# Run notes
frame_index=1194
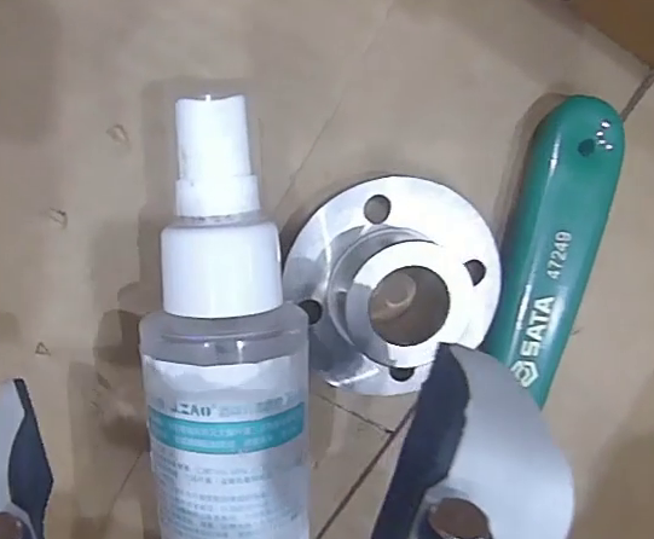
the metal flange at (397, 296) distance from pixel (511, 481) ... 7.2 cm
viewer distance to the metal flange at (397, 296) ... 15.7 cm
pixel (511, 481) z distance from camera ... 9.0 cm
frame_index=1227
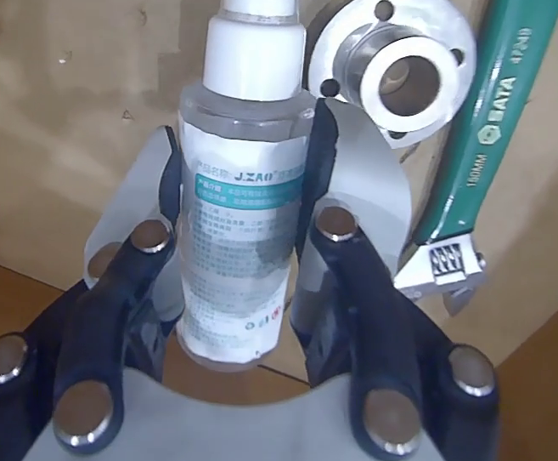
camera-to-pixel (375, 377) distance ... 6.9 cm
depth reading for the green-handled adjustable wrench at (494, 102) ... 13.2 cm
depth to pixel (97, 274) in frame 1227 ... 8.3 cm
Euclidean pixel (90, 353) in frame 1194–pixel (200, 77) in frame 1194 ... 7.4 cm
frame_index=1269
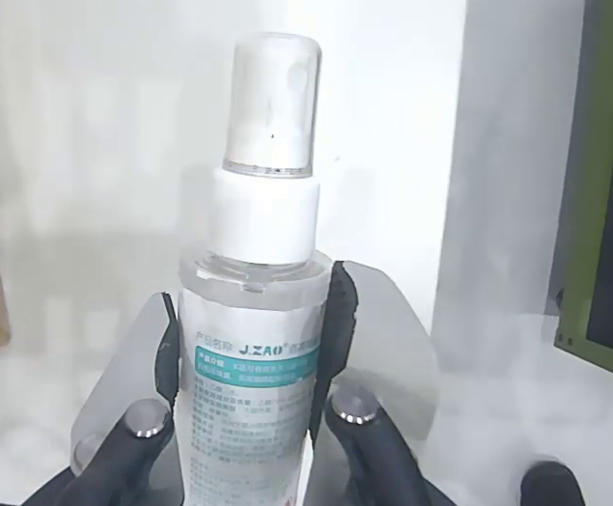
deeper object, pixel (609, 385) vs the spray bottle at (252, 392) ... pixel (609, 385)
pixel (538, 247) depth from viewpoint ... 83.5 cm
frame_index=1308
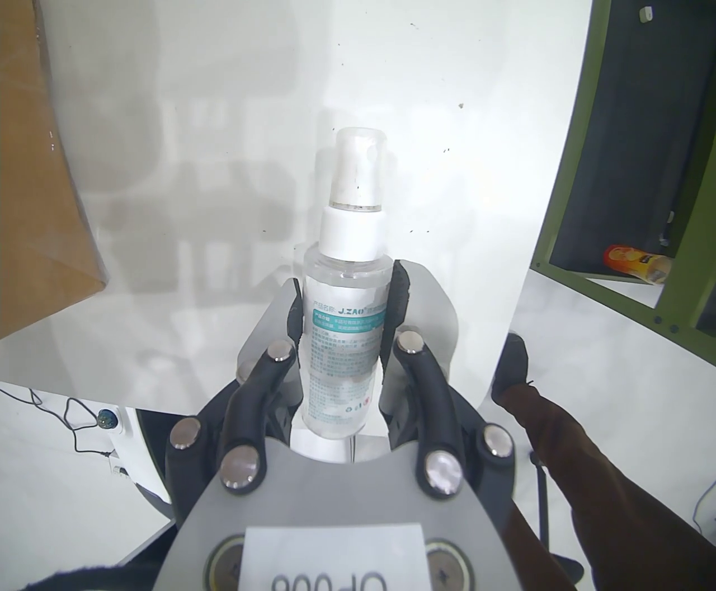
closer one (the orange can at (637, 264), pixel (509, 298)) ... pixel (509, 298)
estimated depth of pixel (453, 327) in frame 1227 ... 20.2 cm
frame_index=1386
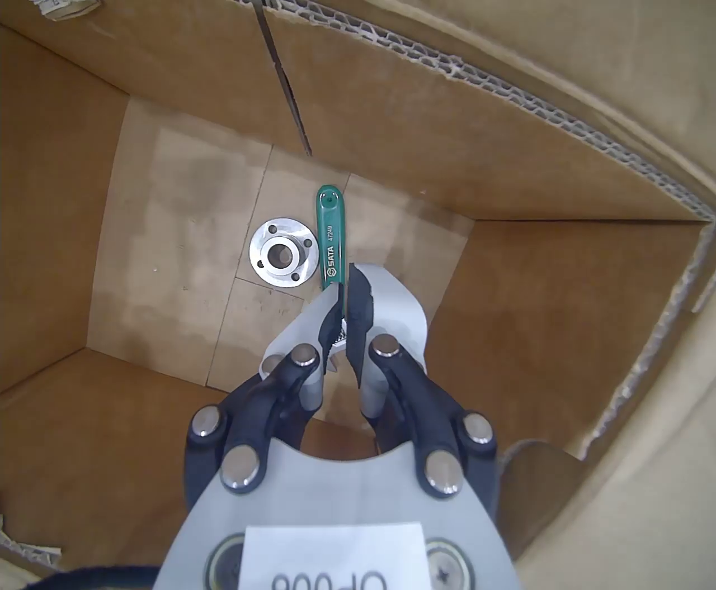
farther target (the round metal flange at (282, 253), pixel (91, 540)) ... the round metal flange at (282, 253)
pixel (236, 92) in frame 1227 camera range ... 9.5 cm
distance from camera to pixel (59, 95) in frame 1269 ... 23.2 cm
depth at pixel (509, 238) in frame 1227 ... 17.8 cm
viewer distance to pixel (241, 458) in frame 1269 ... 10.9 cm
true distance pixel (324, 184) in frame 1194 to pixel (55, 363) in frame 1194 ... 8.5 cm
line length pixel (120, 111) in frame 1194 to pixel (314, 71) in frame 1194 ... 4.7 cm
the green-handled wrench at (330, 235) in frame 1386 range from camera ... 21.1 cm
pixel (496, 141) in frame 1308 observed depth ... 12.3 cm
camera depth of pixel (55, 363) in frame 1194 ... 14.7 cm
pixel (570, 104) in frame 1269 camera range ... 83.0 cm
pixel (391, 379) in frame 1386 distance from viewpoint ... 8.3 cm
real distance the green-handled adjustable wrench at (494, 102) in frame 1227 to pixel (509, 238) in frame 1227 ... 6.8 cm
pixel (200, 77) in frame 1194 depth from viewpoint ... 14.4 cm
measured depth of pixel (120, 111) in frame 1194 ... 14.2 cm
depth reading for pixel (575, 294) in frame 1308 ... 77.6 cm
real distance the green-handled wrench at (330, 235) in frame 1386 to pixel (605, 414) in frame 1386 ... 18.4 cm
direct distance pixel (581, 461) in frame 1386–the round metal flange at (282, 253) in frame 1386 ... 21.4 cm
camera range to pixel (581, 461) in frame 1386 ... 9.1 cm
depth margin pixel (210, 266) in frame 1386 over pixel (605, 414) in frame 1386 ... 13.5 cm
